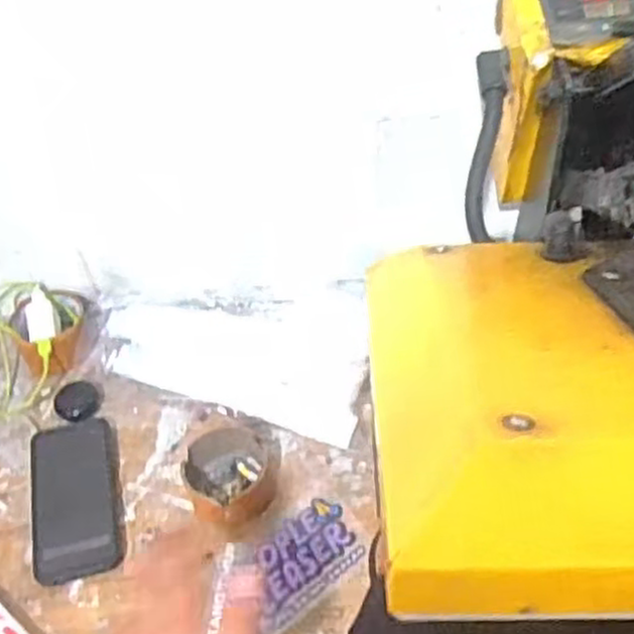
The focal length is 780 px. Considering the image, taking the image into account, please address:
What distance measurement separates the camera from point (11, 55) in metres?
0.90

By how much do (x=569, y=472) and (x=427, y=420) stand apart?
64 millimetres

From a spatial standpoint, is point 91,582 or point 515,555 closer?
point 515,555

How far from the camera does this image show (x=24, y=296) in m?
0.91

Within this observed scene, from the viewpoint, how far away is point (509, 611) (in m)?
0.27

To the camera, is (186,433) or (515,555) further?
(186,433)

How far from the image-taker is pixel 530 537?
27.7cm

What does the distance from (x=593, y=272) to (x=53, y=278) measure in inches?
25.34

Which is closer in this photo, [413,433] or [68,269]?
[413,433]

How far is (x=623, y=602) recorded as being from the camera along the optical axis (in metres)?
0.27

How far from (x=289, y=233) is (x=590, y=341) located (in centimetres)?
59.9

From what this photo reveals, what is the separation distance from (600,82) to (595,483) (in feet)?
1.28

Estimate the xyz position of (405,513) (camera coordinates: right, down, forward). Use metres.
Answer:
(0.033, 0.072, 0.284)

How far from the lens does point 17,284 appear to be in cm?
90.4

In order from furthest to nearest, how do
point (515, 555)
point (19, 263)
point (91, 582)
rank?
1. point (19, 263)
2. point (91, 582)
3. point (515, 555)

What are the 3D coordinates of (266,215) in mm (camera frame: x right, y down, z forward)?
(-62, -125, 961)

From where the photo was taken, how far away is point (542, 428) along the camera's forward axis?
0.30 metres

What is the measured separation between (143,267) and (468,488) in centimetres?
71.1

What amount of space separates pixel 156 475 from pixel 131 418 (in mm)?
76

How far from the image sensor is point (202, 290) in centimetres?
93.1

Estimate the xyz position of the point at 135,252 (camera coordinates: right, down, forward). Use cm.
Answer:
(-21.7, -7.7, 93.6)

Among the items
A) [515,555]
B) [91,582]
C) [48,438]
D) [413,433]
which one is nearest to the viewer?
[515,555]

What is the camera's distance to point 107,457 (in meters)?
0.80
